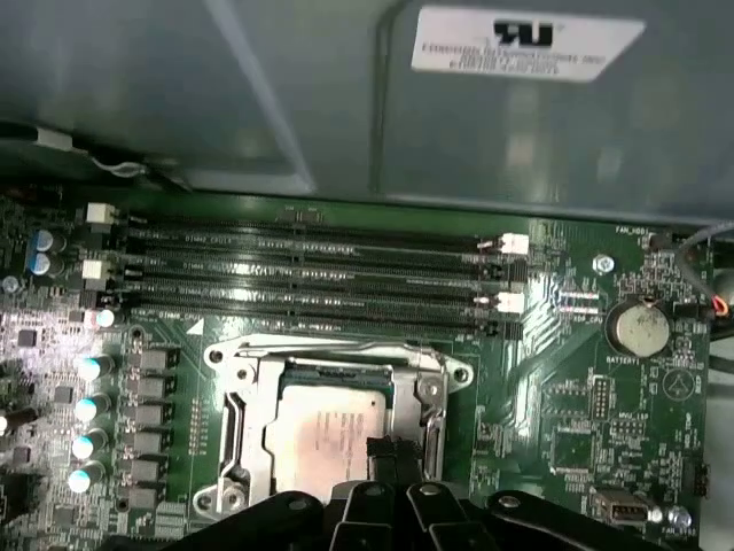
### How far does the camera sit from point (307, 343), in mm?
Approximately 173mm.

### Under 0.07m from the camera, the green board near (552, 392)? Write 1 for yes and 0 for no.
0

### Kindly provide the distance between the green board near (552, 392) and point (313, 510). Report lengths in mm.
About 110mm, straight-line.

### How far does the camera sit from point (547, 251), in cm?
Somewhere near 17.5cm.

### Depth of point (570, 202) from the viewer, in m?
I'd estimate 0.160m.

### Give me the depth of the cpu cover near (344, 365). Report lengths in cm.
Depth: 17.1cm.

